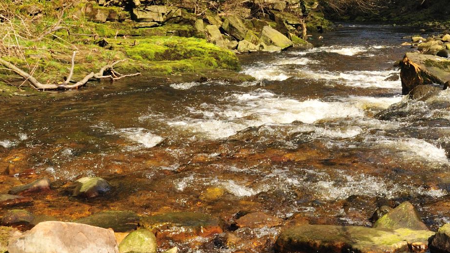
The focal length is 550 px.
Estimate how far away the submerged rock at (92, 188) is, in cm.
509.4
